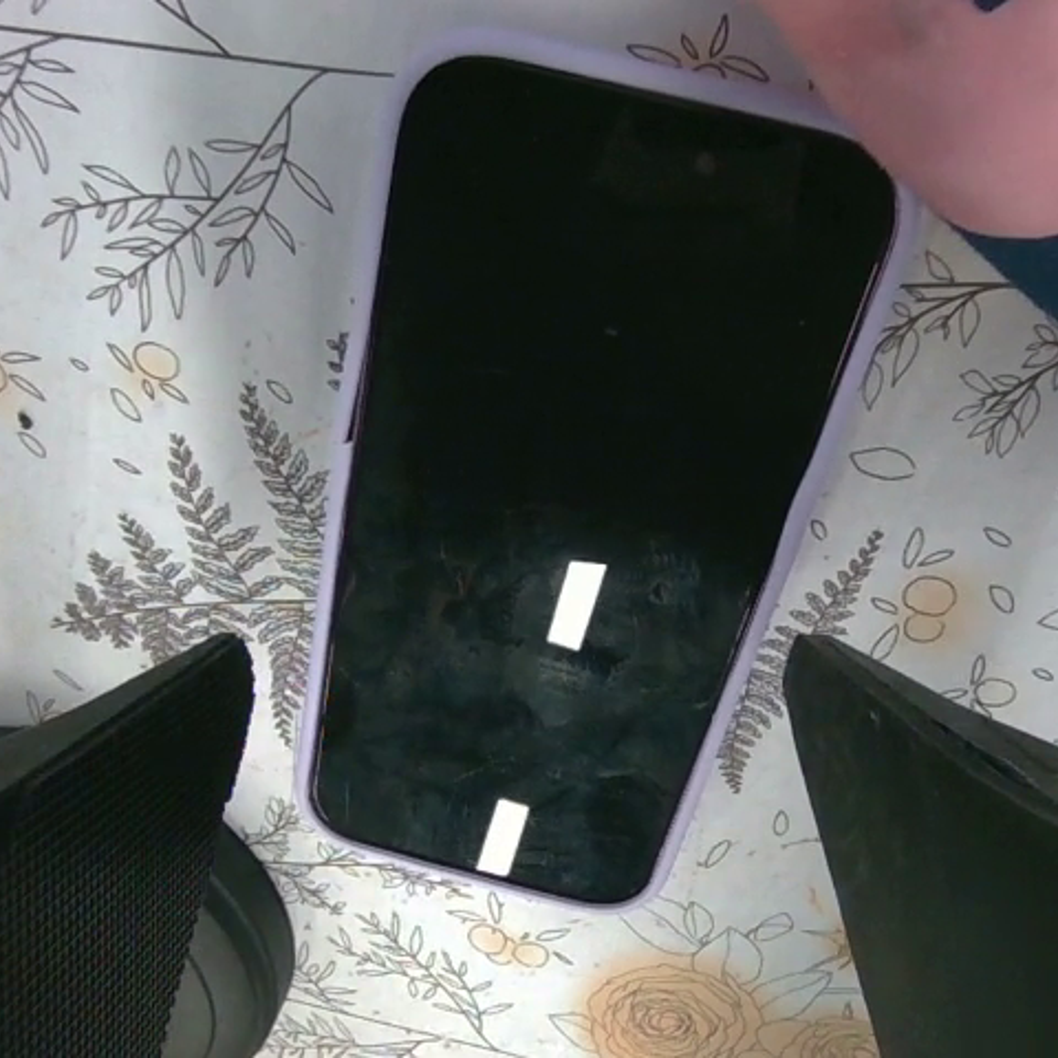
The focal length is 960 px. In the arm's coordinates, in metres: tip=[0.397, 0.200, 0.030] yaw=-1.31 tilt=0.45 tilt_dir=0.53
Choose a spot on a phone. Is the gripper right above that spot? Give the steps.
Phone: at (642, 225)
Going straight down, the gripper lands at: (532, 608)
Gap right in the picture ≈ 0.017 m
Gap up in the picture ≈ 0.062 m
Picture right, in the arm's axes = (cos(yaw), sin(yaw)) = (cos(-1.31), sin(-1.31)) = (0.258, -0.966)
Picture up, in the arm's axes = (-sin(yaw), cos(yaw)) = (0.966, 0.258)
Move = gap right × picture right + gap up × picture up = 0.017 × (0.258, -0.966) + 0.062 × (0.966, 0.258) = (0.064, 0.000) m
Goal = tip + move = (0.397, 0.200) + (0.064, 0.000) = (0.461, 0.200) m
Length of the move = √(0.064² + 0.000²) = 0.064 m
Lined up (within 0.02 m)? 0.064 ≥ 0.02, so no
